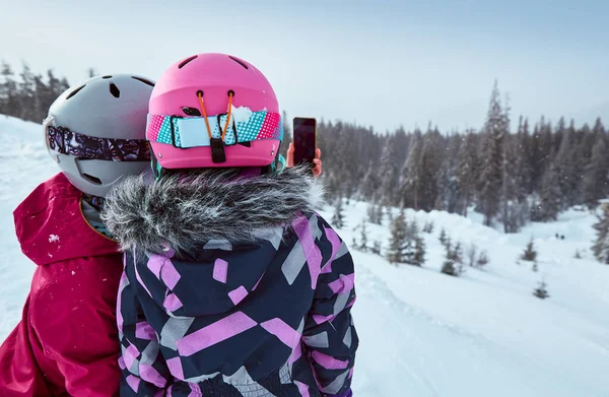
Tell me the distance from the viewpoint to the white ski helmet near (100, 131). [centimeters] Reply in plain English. Measured from the camera, the white ski helmet near (100, 131) is 70.0 centimeters away.
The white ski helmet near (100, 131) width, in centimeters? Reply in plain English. The width of the white ski helmet near (100, 131) is 22.9 centimeters.
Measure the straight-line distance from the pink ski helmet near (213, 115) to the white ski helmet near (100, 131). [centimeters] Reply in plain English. The white ski helmet near (100, 131) lies at a distance from the pink ski helmet near (213, 115) of about 26.3 centimeters.
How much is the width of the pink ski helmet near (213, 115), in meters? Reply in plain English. The span of the pink ski helmet near (213, 115) from edge to edge is 0.202 meters.
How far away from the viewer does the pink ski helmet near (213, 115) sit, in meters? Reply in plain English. The distance between the lens and the pink ski helmet near (213, 115) is 0.580 meters.
